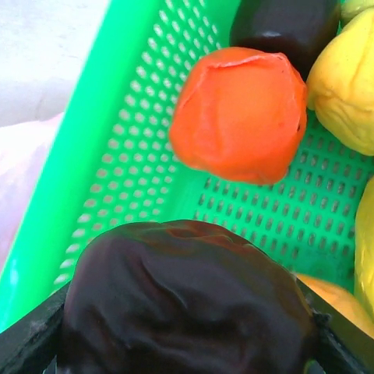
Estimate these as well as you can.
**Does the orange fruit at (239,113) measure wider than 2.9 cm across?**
yep

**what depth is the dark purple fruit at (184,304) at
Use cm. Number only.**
6.4

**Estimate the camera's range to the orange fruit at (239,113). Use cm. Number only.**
14.2

